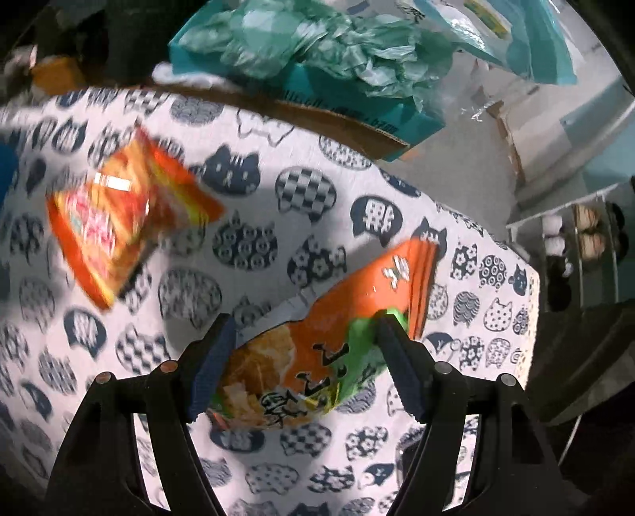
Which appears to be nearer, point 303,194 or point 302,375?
point 302,375

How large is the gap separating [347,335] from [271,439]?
11.0 centimetres

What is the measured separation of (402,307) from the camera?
0.120m

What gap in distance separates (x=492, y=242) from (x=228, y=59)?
1.014 ft

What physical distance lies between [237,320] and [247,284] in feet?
0.080

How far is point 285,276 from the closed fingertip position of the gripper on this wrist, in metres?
0.041

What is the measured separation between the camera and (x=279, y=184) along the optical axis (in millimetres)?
155

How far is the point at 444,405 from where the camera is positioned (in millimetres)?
56

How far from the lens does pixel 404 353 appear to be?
8.3 centimetres

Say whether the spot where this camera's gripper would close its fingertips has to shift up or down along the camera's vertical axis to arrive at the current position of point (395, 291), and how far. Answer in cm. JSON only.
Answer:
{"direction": "up", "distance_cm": 1.9}

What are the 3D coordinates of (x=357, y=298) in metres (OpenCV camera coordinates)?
(0.024, 0.020, 0.117)

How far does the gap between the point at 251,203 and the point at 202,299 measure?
7.0 centimetres

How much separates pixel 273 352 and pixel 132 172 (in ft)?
0.367

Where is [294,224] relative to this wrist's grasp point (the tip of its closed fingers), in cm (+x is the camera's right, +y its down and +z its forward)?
(-0.9, -5.8, 3.2)

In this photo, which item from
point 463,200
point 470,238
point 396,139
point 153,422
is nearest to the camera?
point 153,422

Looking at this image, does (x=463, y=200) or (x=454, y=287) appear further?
(x=463, y=200)

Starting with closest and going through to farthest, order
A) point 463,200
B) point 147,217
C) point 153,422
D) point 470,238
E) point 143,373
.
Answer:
point 153,422, point 147,217, point 143,373, point 470,238, point 463,200

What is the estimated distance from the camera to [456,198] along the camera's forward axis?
75.5cm

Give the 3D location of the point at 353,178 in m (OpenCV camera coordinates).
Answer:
(0.033, -0.055, 0.163)

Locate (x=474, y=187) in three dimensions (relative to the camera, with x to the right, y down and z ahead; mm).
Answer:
(686, -285, 803)

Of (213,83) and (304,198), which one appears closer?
(304,198)

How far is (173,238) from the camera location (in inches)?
5.57

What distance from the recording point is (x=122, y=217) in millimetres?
94

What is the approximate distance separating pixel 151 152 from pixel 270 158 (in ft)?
0.253

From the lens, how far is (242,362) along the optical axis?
101 mm

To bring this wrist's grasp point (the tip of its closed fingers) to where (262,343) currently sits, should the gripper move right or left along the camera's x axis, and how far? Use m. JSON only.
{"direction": "left", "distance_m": 0.021}

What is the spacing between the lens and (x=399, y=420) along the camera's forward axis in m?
0.168
